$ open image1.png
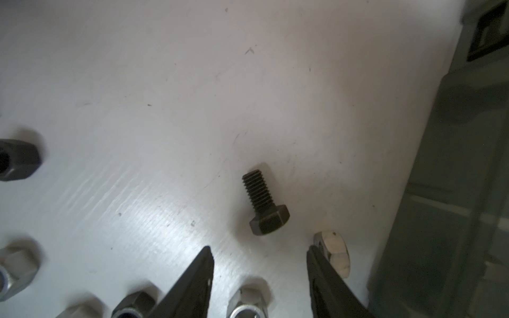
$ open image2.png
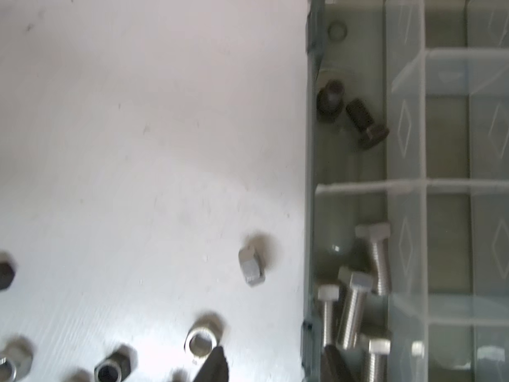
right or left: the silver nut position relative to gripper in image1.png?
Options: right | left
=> right
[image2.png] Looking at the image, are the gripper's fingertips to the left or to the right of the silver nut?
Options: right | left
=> right
